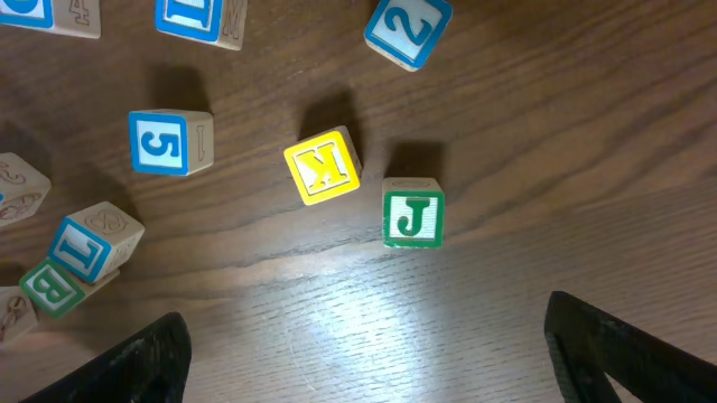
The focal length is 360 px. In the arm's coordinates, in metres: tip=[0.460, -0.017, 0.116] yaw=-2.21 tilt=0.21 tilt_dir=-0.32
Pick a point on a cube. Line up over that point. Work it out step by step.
Cube: pixel (322, 158)
Spot straight below the gripper: (369, 211)
Offset right in the picture ≈ -0.023 m
Offset up in the picture ≈ 0.035 m
Picture right, in the arm's axes = (cos(yaw), sin(yaw)) = (cos(-2.21), sin(-2.21)) = (-0.597, -0.803)
Picture up, in the arm's axes = (-sin(yaw), cos(yaw)) = (0.803, -0.597)
Move = offset right × picture right + offset up × picture up = -0.023 × (-0.597, -0.803) + 0.035 × (0.803, -0.597) = (0.042, -0.002) m
New position = tip + move = (0.460, -0.017) + (0.042, -0.002) = (0.502, -0.019) m
Length of the move = √(0.042² + (-0.002)²) = 0.042 m
Lined up before the move (within 0.02 m)? 0.042 ≥ 0.02, so no
